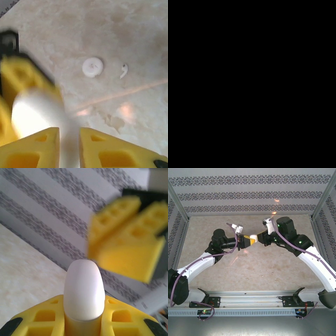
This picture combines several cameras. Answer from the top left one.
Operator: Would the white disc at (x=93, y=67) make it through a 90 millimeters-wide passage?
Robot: Yes
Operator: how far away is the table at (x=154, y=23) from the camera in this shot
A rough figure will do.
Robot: 516 millimeters
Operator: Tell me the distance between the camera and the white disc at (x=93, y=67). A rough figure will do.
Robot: 482 millimeters
